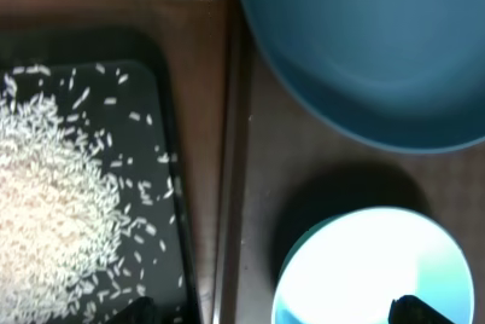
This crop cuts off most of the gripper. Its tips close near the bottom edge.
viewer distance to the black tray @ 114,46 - 225 millimeters
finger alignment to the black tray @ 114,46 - 92 millimeters left / 41 millimeters up
